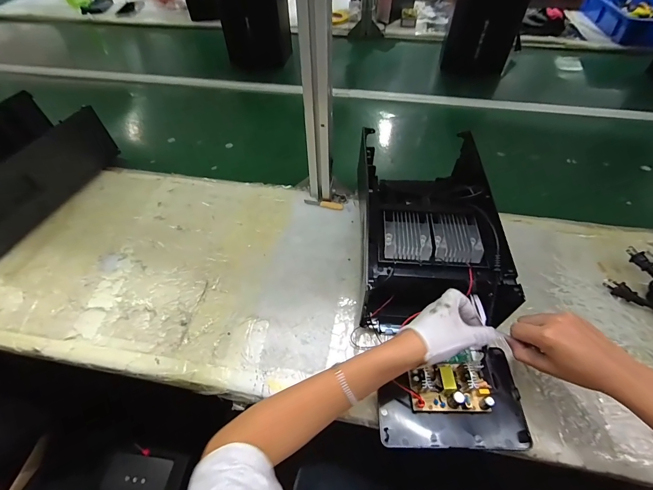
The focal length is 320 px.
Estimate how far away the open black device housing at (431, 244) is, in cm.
54.6
